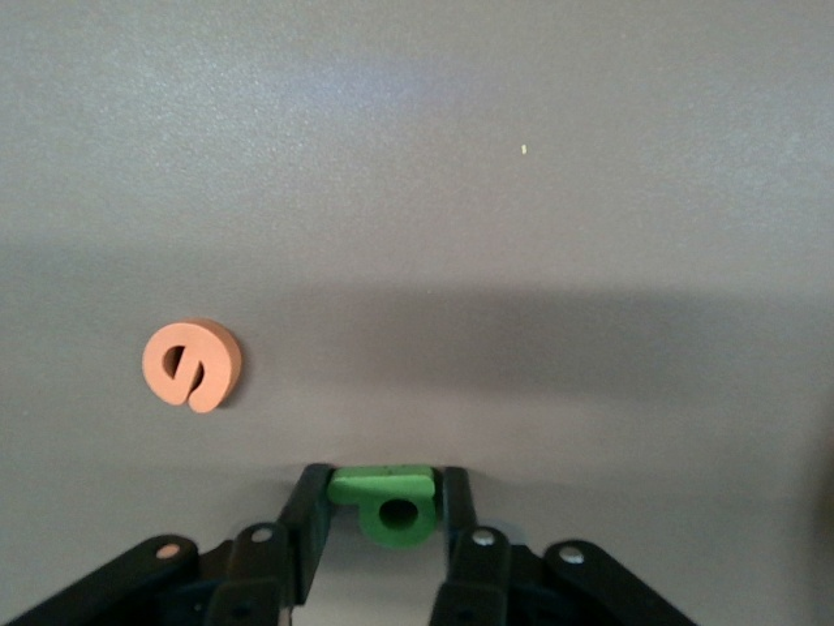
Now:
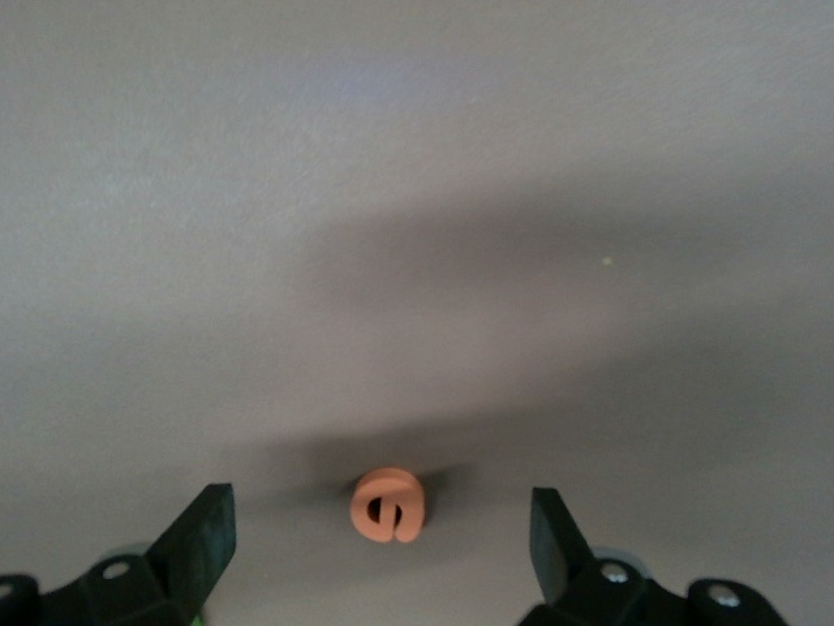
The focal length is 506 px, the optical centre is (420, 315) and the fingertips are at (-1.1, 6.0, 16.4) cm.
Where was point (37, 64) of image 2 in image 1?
out of view
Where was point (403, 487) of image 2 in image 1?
[214, 342]
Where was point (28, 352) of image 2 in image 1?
out of view
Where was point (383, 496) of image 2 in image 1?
[187, 346]
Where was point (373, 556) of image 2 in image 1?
[154, 418]
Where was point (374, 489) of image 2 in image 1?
[180, 335]
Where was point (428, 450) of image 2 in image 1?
[263, 313]
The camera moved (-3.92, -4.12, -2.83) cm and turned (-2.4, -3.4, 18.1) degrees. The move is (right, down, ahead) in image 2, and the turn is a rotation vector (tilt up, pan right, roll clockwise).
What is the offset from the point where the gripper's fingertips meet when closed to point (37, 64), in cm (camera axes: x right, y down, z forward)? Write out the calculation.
Match in image 1: out of view, so can't triangulate
Depth by eye ≈ 15.0 cm
Right of the camera ≈ -11.5 cm
Down from the camera ≈ -7.5 cm
From the fingertips = (right, down, depth) - fingertips = (-11.5, -7.5, 15.0) - (-1.1, 6.0, 16.4) = (-10.4, -13.5, -1.4) cm
Is that point where the fingertips would close? no
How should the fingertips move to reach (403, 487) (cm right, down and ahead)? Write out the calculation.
Match in image 1: (214, 342)
Lens distortion: small
Without the rotation = (214, 342) rotated by (2.4, 3.4, -18.1) degrees = (263, 377)
Disparity in x = 263 - 403 = -140 px
Pixels from centre = 263 - 420 = -157 px
Depth = (focal length * move right - pixels from centre * move ahead) / disparity = (506 * (-3.92) - (-157) * (-2.83)) / (-140) = (-1983.52 - 444.31) / (-140) = -2427.83 / (-140) = 17.3 cm
Right of the camera = (x - centre x) * depth / focal length = (403 - 420) * 17.3 / 506 = -0.6 cm
Down from the camera = (y - centre y) * depth / focal length = (487 - 315) * 17.3 / 506 = 5.9 cm
From the fingertips = (right, down, depth) - fingertips = (-0.6, 5.9, 17.3) - (-1.1, 6.0, 16.4) = (0.5, -0.1, 0.9) cm
Is that point where the fingertips would close? maybe
